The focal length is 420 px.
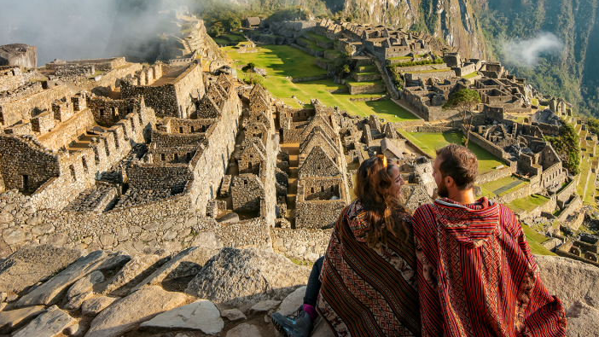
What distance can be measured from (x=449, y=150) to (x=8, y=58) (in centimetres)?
3195

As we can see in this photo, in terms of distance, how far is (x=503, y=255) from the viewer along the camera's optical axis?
391 centimetres

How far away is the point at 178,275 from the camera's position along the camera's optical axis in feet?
23.0

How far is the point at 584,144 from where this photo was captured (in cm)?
5640

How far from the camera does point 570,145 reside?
46170 mm

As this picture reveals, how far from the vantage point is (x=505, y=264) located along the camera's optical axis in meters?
3.92

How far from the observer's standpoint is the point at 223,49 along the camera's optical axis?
69469 mm

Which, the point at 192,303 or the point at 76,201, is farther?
the point at 76,201

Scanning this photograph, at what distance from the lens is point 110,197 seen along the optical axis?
501 inches

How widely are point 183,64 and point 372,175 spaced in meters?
31.8

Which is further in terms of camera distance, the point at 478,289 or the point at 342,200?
the point at 342,200

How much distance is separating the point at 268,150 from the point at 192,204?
7.06m

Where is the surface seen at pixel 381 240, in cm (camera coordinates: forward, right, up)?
(416, 79, -69)

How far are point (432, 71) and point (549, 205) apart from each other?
1151 inches

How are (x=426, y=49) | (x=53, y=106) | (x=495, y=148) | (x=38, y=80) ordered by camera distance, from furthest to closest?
(x=426, y=49), (x=495, y=148), (x=38, y=80), (x=53, y=106)

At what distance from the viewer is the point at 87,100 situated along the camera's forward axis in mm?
18495

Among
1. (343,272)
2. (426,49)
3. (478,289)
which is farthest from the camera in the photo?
(426,49)

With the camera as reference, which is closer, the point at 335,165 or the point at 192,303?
the point at 192,303

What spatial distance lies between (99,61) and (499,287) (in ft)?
108

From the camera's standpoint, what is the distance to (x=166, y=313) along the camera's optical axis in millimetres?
5701

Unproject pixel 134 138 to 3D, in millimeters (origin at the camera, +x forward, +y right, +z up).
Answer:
(17028, -6851, 1253)

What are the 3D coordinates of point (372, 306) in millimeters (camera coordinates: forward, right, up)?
(4349, 728, -1383)

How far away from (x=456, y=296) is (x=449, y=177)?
1061 mm
